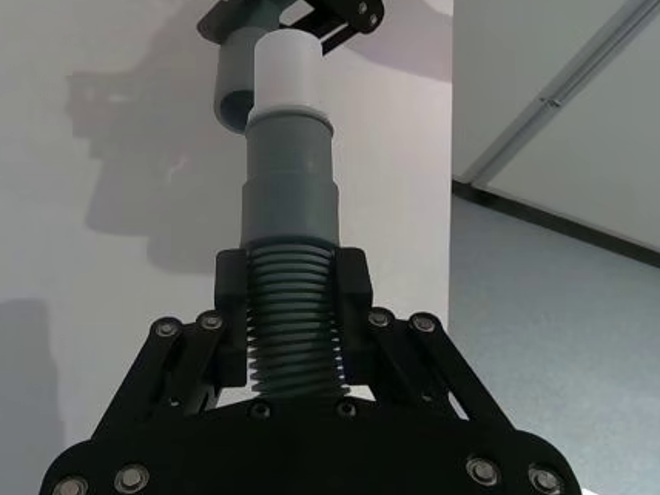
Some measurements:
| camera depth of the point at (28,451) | 210 mm |
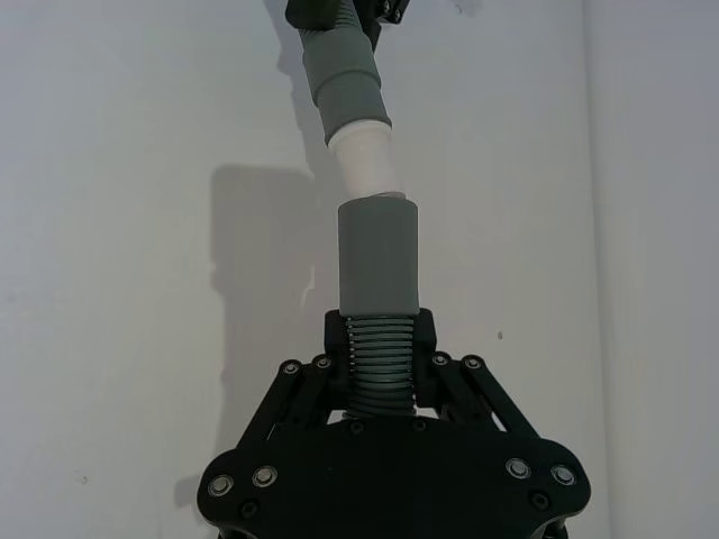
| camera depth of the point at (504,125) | 357 mm |
